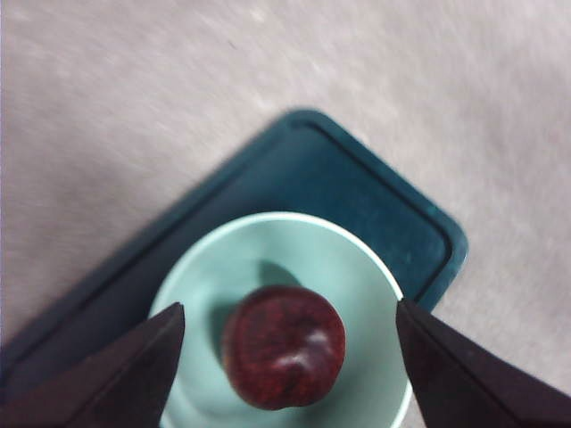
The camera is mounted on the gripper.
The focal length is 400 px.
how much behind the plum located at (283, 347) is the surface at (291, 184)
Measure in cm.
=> 9.3 centimeters
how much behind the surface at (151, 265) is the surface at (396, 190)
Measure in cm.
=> 4.1 centimeters
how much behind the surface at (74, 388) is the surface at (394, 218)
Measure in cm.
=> 20.1 centimeters
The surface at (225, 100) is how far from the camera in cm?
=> 30.1 centimeters
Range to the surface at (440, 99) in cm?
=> 33.1 centimeters
